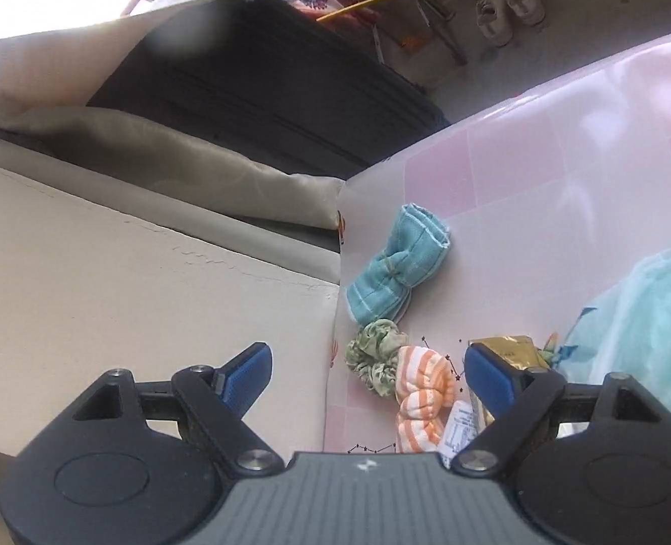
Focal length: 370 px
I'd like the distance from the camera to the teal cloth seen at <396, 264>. 37.7 cm, roughly.
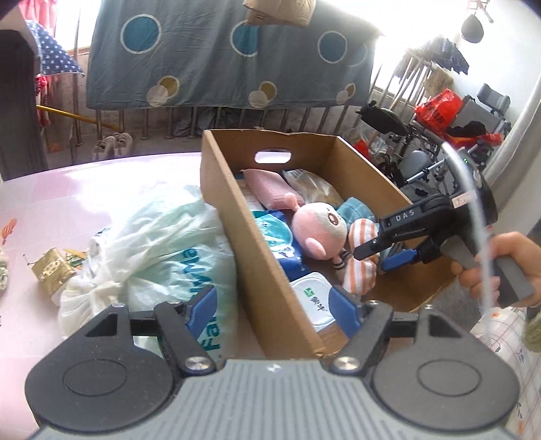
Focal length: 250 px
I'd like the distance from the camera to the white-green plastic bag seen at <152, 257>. 23.2 cm, roughly.
